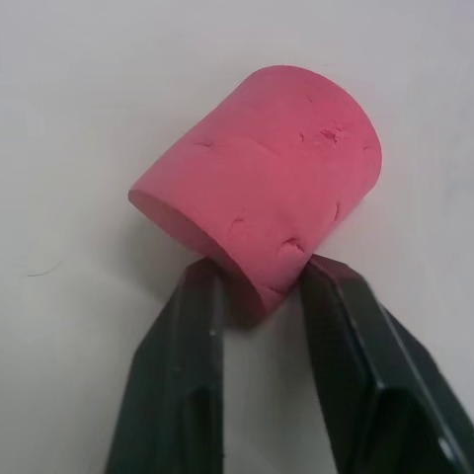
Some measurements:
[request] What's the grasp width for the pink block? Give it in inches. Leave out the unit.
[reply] 2.1
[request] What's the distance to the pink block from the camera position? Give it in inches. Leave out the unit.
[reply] 3.2
